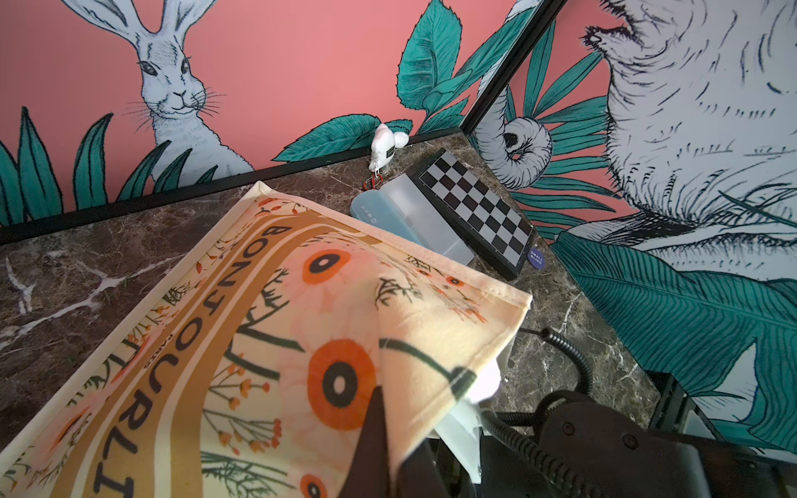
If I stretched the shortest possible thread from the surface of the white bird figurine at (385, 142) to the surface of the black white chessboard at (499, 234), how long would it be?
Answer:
47 mm
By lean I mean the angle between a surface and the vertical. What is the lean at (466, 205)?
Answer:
89°
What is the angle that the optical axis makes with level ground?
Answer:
54°
